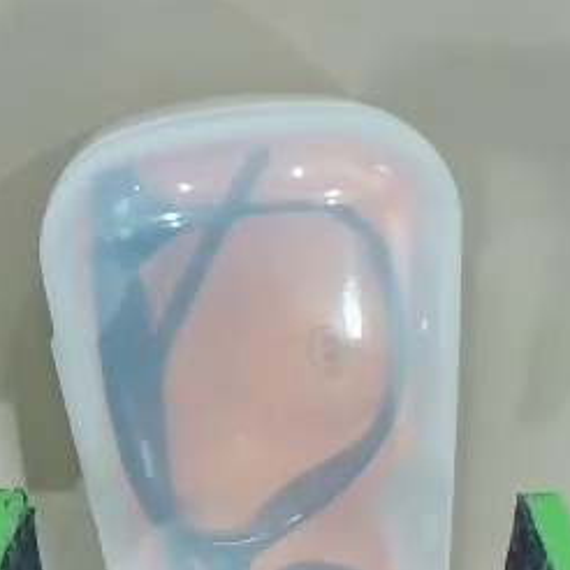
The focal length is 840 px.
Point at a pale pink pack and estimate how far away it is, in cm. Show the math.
Location: (253, 434)
Edges: (77, 454), (455, 454)
Size in the image = 455 - 77 = 378 px
Real size ≈ 7.3 cm
Distance from the camera = focal length * real size / size in the image = 840 * 7.3 / 378 = 16.2 cm
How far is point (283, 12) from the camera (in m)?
0.130
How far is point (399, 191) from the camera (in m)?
0.138
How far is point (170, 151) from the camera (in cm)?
12.9
